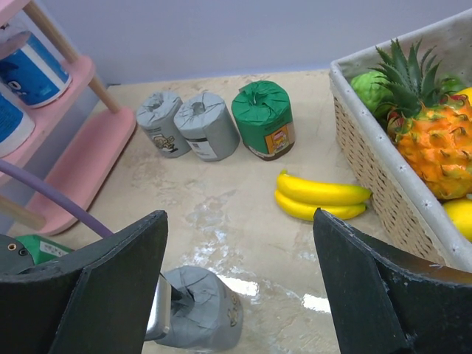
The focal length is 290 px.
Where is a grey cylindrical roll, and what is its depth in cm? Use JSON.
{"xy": [156, 112], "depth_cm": 60.7}
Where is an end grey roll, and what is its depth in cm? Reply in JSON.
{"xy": [209, 326], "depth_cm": 34.7}
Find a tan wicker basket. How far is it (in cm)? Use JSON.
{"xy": [420, 228], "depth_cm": 32.8}
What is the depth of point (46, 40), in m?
0.72
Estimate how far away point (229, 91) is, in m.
0.77
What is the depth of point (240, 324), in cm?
43.2
